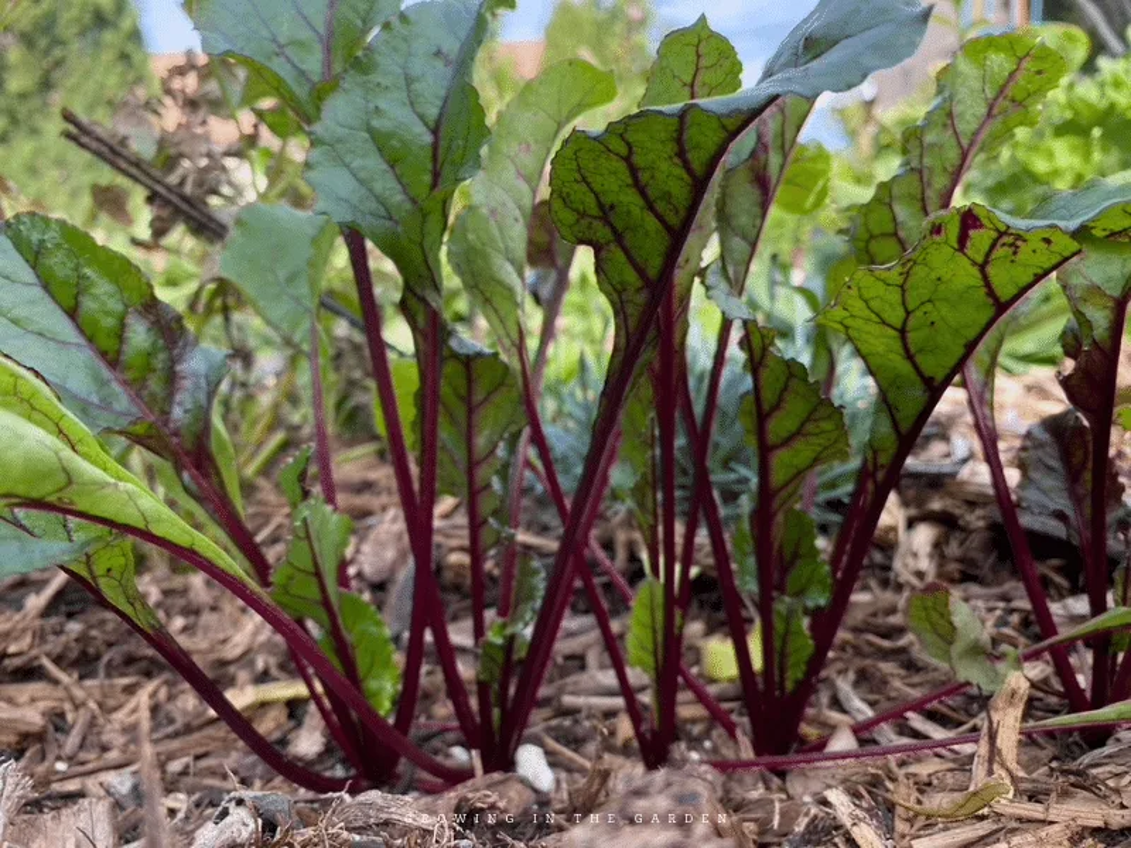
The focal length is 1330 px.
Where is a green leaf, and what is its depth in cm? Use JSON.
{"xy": [516, 190], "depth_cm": 52.6}
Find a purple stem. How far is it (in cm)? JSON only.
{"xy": [409, 496], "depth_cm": 53.8}
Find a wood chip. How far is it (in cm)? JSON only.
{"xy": [1001, 734], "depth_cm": 50.5}
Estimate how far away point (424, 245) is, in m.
0.495
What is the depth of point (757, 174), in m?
0.526
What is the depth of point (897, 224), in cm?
55.2
